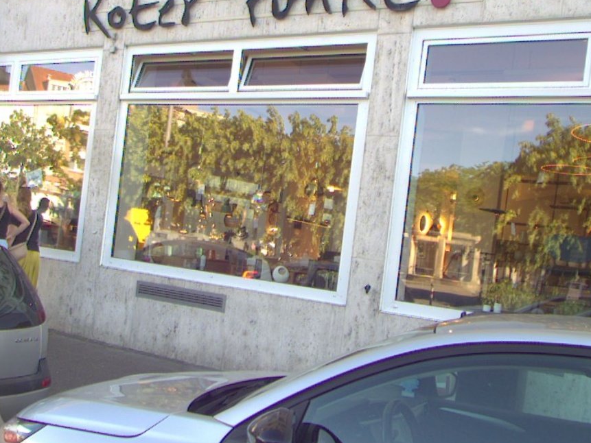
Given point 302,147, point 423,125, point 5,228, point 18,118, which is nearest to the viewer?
point 423,125

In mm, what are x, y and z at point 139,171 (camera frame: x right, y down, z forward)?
(-1986, -610, 8571)

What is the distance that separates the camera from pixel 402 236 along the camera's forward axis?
6.46 meters

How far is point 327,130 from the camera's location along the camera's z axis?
42.9 feet

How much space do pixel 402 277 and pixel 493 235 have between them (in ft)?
17.5

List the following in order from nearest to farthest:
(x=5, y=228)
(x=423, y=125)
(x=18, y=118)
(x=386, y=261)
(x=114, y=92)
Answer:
1. (x=386, y=261)
2. (x=423, y=125)
3. (x=5, y=228)
4. (x=114, y=92)
5. (x=18, y=118)

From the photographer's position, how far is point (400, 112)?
6.52m

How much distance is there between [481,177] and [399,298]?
572 cm

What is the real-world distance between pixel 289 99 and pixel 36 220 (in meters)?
3.51

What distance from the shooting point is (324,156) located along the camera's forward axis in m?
13.1

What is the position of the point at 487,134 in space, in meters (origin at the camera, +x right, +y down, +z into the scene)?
(3.19, -1.38, 11.60)

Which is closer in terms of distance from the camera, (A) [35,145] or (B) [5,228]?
(B) [5,228]

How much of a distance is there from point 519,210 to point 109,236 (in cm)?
1412

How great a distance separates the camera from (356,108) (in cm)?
713

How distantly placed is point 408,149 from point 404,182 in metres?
0.30

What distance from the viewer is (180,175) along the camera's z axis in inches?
785

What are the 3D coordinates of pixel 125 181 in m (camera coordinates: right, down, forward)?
(-2.09, -0.47, 8.24)

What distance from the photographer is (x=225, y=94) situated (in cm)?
751

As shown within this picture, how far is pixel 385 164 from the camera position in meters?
6.53

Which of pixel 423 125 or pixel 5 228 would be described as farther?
pixel 5 228

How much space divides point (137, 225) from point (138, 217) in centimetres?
12

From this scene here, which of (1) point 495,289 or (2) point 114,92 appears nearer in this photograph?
(2) point 114,92

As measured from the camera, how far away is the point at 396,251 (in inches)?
255
